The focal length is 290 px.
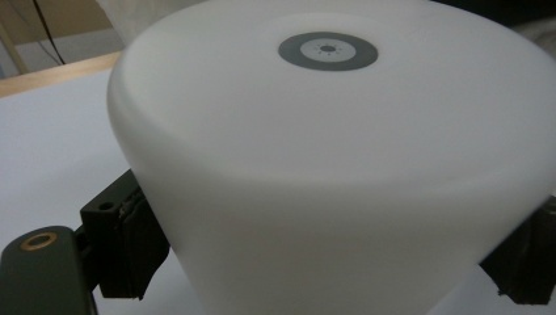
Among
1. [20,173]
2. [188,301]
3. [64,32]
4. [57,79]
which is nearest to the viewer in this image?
[188,301]

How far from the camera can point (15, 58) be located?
1.221 m

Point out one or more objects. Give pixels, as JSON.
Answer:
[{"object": "cylinder", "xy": [328, 151]}]

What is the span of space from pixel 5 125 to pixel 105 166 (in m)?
0.118

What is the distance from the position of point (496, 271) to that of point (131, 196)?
0.098m

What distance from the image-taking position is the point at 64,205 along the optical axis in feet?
0.637

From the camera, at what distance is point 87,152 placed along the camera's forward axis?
233mm

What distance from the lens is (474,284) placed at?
0.164 metres

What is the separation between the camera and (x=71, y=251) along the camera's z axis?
0.200ft

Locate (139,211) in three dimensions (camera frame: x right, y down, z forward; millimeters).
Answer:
(-35, 14, 71)

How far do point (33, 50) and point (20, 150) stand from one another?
139.7cm

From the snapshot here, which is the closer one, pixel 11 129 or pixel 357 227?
pixel 357 227

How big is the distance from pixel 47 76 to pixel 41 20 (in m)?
1.184

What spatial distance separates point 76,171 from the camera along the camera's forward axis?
0.218 m

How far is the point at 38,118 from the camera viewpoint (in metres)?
0.264

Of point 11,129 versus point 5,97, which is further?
point 5,97

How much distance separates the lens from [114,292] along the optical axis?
0.246ft

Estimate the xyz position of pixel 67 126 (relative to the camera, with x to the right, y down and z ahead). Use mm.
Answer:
(-192, -28, 257)
